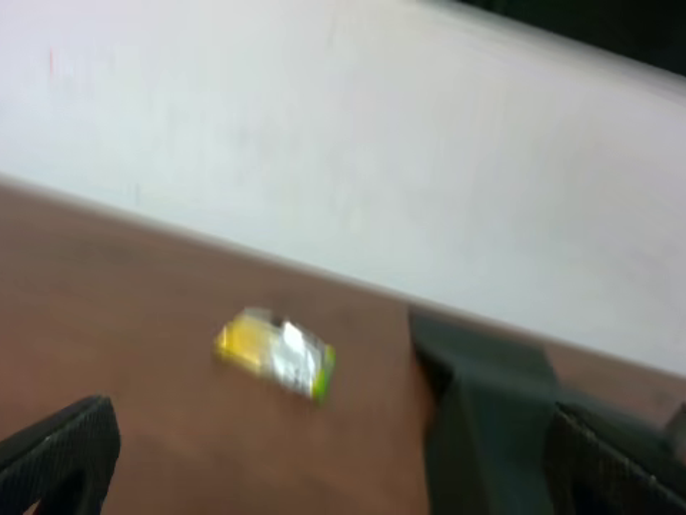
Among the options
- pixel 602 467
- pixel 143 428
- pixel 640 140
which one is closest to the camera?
pixel 602 467

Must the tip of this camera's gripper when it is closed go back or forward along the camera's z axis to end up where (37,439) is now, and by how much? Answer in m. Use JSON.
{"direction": "back", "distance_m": 0.025}

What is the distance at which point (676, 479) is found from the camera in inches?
2.52

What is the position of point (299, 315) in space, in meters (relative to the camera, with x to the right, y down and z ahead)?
(-0.053, 0.070, 0.562)

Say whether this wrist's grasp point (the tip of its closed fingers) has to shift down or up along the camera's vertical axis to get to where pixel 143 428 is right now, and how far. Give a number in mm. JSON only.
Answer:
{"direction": "down", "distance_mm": 99}

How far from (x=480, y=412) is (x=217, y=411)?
0.230m

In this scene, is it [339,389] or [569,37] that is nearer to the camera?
[339,389]

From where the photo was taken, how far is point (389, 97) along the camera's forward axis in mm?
595

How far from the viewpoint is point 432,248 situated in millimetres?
671

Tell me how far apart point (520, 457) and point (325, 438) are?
7.34 inches

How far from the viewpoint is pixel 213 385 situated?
417 mm

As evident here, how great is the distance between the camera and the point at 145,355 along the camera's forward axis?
42.4 centimetres

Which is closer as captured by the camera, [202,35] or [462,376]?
[462,376]

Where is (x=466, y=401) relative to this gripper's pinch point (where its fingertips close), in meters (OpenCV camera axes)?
(0.104, 0.083, 0.285)

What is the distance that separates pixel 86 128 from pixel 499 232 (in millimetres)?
591

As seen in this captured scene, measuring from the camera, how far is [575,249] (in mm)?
663

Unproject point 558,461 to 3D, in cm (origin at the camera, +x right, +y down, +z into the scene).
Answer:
(4.2, 4.0, 9.1)

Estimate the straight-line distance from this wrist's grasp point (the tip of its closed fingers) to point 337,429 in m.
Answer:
0.342

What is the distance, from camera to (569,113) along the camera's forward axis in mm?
593

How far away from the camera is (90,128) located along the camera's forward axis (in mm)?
624

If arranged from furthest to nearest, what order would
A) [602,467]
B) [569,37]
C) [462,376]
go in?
1. [569,37]
2. [462,376]
3. [602,467]

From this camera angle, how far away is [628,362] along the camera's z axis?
715mm

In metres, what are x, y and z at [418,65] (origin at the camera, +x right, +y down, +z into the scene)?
(0.093, -0.239, 0.580)

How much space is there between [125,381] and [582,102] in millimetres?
605

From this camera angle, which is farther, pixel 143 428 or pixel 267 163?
pixel 267 163

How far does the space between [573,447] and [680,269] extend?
0.729 m

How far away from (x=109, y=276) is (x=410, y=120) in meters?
0.414
